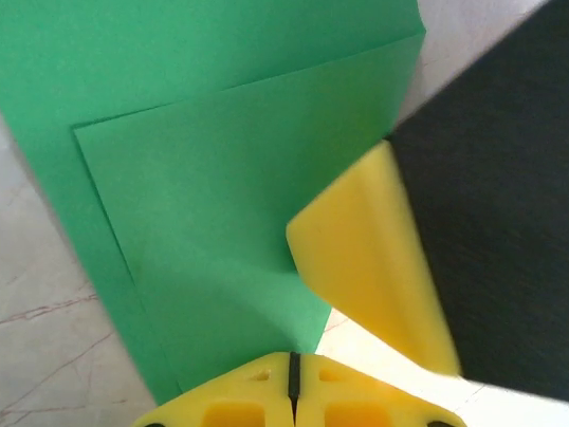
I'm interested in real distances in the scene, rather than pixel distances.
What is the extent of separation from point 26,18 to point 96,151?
2.3 centimetres

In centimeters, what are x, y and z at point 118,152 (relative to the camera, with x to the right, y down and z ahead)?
(-2.9, -1.1, 7.4)

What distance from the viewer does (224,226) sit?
8.4 centimetres

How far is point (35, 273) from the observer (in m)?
0.069

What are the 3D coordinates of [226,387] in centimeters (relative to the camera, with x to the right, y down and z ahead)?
(-1.0, 3.1, 7.3)

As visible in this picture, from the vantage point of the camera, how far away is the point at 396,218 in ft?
0.183

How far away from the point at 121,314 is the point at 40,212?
0.022 meters

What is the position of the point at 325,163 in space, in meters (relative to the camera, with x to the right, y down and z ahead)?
(0.009, -0.011, 0.095)

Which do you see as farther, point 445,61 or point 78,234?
point 445,61

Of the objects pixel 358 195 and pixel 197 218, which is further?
pixel 197 218

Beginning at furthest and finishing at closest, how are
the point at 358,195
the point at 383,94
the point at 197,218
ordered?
the point at 383,94, the point at 197,218, the point at 358,195

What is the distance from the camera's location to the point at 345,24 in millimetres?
96

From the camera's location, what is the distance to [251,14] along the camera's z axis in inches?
3.33

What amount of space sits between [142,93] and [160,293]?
0.121ft

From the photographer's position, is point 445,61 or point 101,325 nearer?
point 101,325

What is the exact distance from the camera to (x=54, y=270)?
0.231ft

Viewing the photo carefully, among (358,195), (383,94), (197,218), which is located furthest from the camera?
(383,94)

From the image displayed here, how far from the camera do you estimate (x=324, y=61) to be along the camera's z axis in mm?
94

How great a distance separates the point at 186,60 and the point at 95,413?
67 mm

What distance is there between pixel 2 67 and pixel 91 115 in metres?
0.014

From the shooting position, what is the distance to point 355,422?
2.73 inches

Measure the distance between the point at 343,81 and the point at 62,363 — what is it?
0.265 feet

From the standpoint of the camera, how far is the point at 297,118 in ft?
0.297
